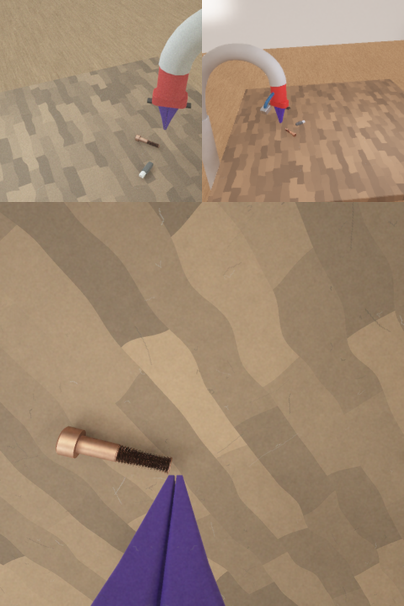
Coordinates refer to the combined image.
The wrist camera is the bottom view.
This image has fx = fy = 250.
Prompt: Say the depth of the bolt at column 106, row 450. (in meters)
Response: 0.159 meters.

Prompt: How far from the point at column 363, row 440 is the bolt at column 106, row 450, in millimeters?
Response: 176 millimeters.

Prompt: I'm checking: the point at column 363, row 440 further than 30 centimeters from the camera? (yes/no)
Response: No.

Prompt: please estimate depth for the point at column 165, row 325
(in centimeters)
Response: 14.6 centimeters.

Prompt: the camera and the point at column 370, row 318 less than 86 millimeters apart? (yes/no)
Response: No.

